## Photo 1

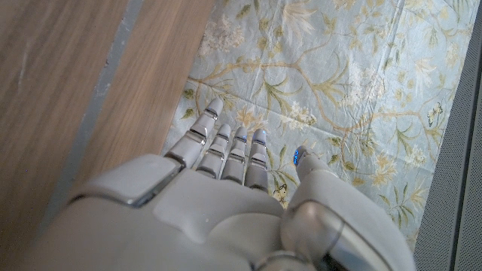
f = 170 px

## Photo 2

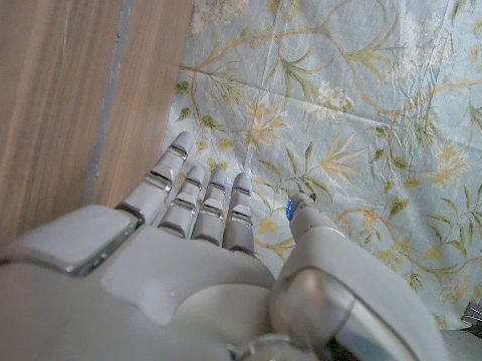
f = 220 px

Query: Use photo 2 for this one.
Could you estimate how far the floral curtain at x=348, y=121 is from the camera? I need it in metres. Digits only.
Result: 0.505
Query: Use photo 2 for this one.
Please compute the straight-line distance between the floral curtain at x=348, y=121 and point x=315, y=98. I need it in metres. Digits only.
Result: 0.089
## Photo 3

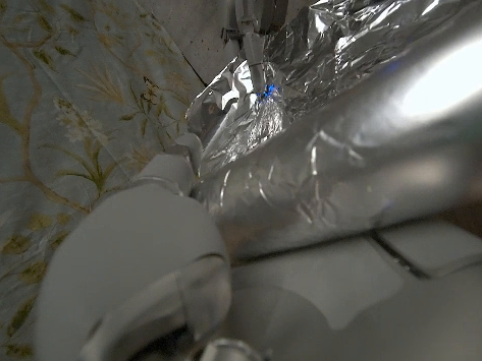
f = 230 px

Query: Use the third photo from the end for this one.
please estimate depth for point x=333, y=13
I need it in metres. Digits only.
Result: 0.459
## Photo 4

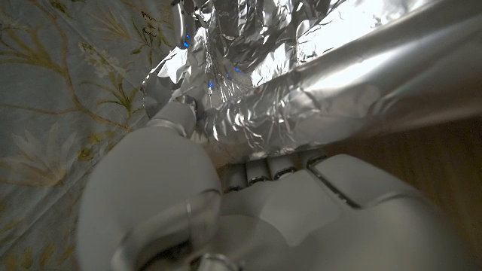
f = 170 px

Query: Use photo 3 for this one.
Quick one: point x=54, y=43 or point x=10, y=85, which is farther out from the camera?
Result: point x=54, y=43
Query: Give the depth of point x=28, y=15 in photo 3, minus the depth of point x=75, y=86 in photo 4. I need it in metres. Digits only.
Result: 0.122
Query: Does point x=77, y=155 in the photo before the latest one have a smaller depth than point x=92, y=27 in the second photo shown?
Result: No.
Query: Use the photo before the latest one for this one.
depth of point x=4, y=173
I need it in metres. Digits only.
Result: 0.370
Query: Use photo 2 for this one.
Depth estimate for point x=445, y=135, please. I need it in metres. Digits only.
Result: 0.538
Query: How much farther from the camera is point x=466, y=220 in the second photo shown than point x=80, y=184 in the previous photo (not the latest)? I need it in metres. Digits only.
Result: 0.149
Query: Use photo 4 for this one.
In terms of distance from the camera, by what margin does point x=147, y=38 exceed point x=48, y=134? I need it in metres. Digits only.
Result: 0.224
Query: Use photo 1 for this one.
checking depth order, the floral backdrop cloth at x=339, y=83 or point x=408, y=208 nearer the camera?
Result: floral backdrop cloth at x=339, y=83
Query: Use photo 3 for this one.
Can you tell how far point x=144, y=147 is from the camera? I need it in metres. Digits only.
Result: 0.568
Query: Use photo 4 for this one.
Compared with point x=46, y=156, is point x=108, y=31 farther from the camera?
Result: Yes.
